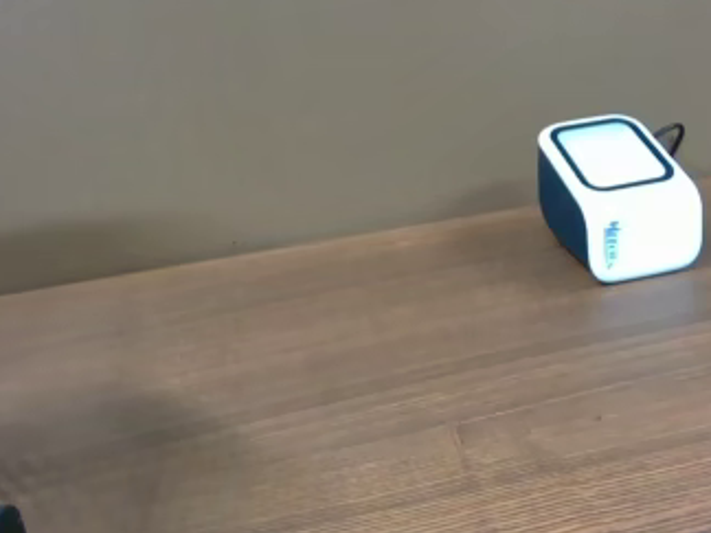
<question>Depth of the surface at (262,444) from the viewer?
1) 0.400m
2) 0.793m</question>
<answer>1</answer>
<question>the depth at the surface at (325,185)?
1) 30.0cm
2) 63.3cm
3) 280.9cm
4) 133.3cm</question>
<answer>2</answer>
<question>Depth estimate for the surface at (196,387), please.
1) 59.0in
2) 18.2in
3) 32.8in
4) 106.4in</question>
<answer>2</answer>
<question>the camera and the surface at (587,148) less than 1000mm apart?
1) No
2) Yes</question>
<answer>2</answer>
